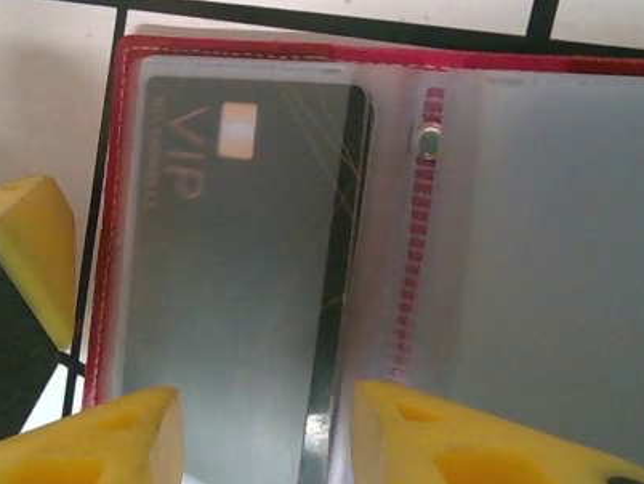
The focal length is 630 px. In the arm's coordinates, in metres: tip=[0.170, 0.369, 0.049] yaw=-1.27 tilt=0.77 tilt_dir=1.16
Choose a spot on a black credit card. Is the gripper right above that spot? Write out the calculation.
Black credit card: pixel (236, 289)
Spot straight below the gripper: (355, 372)
Offset right in the picture ~ -0.025 m
Offset up in the picture ~ 0.013 m
Picture right, in the arm's axes = (cos(yaw), sin(yaw)) = (cos(-1.27), sin(-1.27)) = (0.296, -0.955)
Picture up, in the arm's axes = (-sin(yaw), cos(yaw)) = (0.955, 0.296)
Move = offset right * picture right + offset up * picture up = -0.025 * (0.296, -0.955) + 0.013 * (0.955, 0.296) = (0.005, 0.028) m
Goal = tip + move = (0.170, 0.369) + (0.005, 0.028) = (0.175, 0.397) m
Length of the move = sqrt(0.005**2 + 0.028**2) = 0.028 m
Lined up (within 0.02 m)? 0.028 >= 0.02, so no
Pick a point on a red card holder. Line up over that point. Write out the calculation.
Red card holder: pixel (428, 82)
Spot straight below the gripper: (355, 372)
Offset right in the picture ~ 0.015 m
Offset up in the picture ~ 0.051 m
Picture right, in the arm's axes = (cos(yaw), sin(yaw)) = (cos(-1.27), sin(-1.27)) = (0.296, -0.955)
Picture up, in the arm's axes = (-sin(yaw), cos(yaw)) = (0.955, 0.296)
Move = offset right * picture right + offset up * picture up = 0.015 * (0.296, -0.955) + 0.051 * (0.955, 0.296) = (0.053, 0.001) m
Goal = tip + move = (0.170, 0.369) + (0.053, 0.001) = (0.223, 0.370) m
Length of the move = sqrt(0.053**2 + 0.001**2) = 0.053 m
Lined up to begin with (within 0.02 m)? 0.053 >= 0.02, so no
